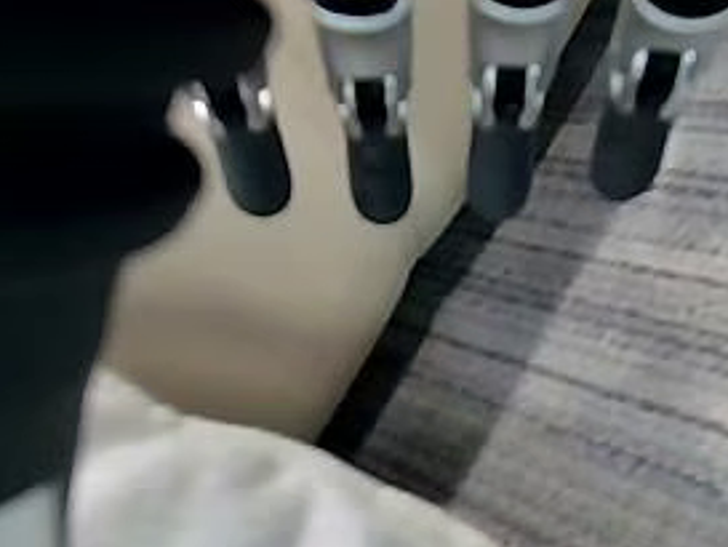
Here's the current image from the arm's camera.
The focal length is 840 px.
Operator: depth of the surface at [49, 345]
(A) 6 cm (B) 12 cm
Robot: A
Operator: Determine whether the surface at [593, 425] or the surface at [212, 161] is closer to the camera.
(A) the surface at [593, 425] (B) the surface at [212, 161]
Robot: B
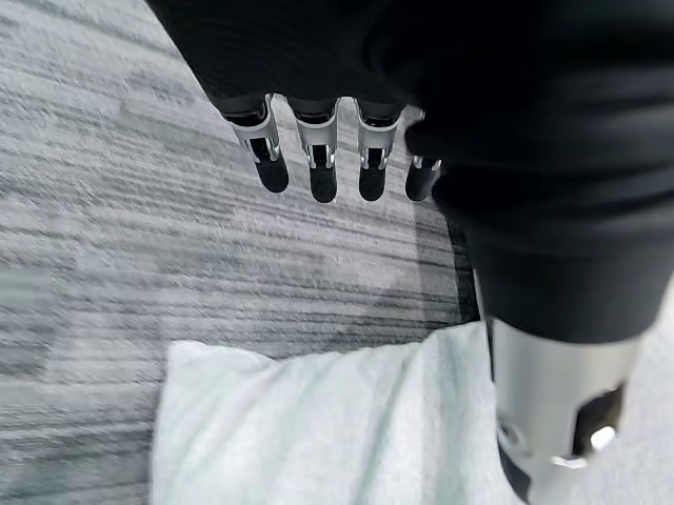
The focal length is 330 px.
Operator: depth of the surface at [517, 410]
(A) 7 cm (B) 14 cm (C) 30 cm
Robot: A
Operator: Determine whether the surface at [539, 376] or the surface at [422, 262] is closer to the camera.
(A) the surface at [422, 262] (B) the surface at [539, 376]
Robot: B
